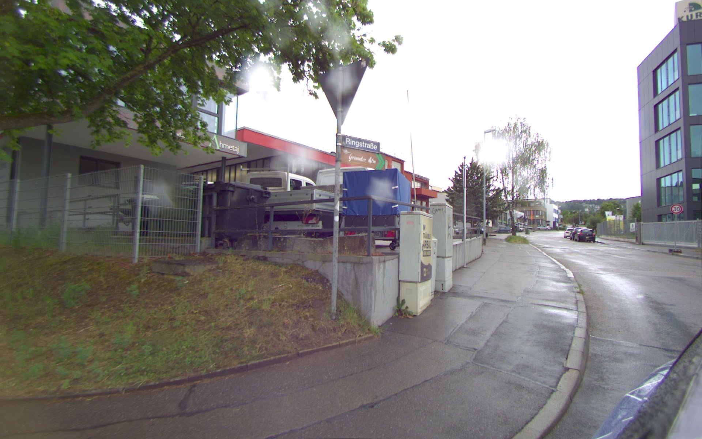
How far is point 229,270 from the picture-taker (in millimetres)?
5141

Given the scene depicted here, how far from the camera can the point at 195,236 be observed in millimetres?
6838

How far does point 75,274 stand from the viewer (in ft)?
19.0

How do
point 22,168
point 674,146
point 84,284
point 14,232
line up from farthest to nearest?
1. point 674,146
2. point 22,168
3. point 14,232
4. point 84,284

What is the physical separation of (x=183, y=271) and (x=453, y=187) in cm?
3940

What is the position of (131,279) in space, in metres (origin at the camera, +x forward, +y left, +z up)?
(5.20, 3.09, -0.88)

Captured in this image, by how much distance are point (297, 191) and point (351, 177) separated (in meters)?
1.23

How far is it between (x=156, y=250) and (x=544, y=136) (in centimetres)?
4092

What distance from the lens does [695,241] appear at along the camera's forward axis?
27.5 metres

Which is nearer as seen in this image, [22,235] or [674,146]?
[22,235]

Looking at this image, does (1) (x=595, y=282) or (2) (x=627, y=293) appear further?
(1) (x=595, y=282)

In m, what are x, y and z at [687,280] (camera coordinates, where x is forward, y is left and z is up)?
(9.98, -9.36, -1.73)

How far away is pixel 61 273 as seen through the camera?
19.3 ft

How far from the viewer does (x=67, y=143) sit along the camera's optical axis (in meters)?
15.5

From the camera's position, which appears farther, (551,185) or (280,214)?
(551,185)

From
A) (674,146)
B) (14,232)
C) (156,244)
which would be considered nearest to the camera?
(156,244)

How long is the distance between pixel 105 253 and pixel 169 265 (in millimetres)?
2076

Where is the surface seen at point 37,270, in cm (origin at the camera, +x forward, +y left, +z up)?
(615, 523, -90)

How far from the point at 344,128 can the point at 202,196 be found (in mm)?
3560

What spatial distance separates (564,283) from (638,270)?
6.82m

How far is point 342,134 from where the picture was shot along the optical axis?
174 inches

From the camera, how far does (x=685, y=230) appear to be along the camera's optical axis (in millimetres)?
29072

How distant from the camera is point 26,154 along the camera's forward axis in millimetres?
14540
